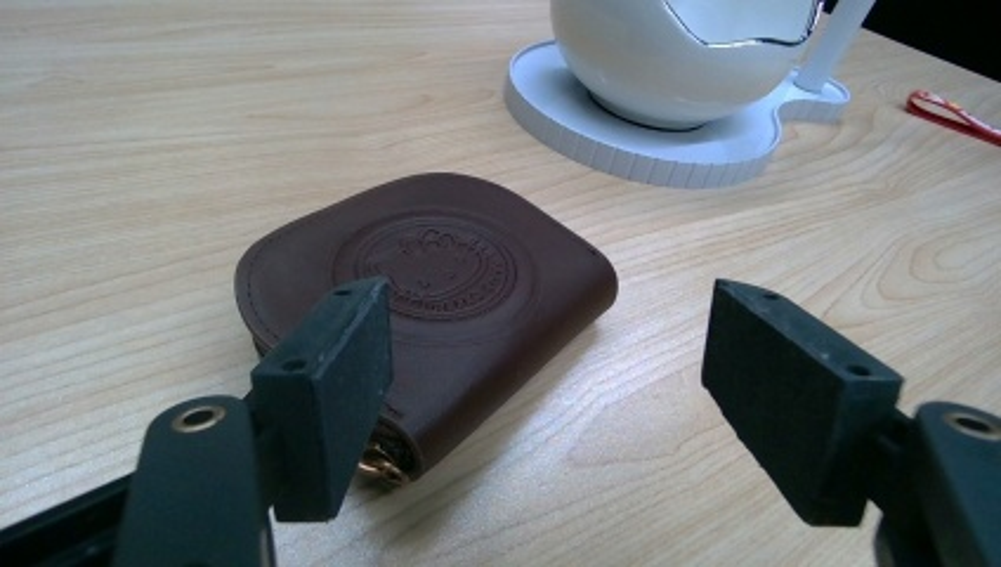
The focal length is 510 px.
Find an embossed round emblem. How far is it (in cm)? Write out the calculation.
Location: (447, 263)
Edges: (355, 266), (513, 266)
Span in pixels = 513 − 355 = 158 px
Physical span ≈ 4.9 cm
Depth = focal length × physical span / span in pixels = 510 × 4.9 / 158 = 15.8 cm
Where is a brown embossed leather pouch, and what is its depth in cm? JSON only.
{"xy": [501, 284], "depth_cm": 15.7}
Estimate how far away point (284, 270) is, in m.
0.146
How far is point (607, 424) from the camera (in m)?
0.162
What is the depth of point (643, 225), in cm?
24.0
